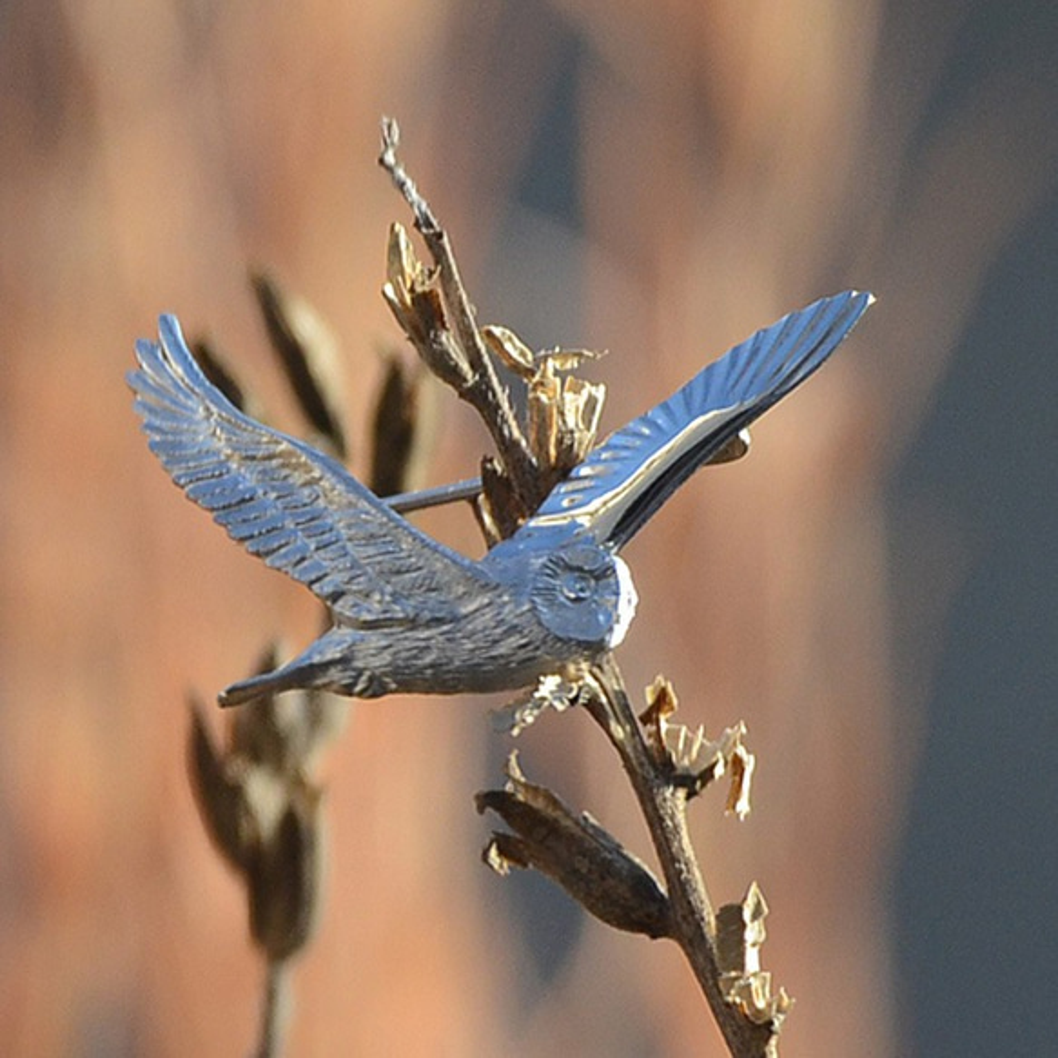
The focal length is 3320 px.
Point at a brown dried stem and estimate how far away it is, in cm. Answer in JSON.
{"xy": [674, 859], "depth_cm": 24.9}
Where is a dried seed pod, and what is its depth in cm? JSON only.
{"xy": [574, 855], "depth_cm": 25.0}
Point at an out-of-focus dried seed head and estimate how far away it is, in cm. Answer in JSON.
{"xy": [269, 804], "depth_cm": 31.9}
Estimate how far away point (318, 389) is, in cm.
33.6
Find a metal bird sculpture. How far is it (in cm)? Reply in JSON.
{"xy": [429, 579], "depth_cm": 24.3}
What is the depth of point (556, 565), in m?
0.243
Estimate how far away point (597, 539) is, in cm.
24.6
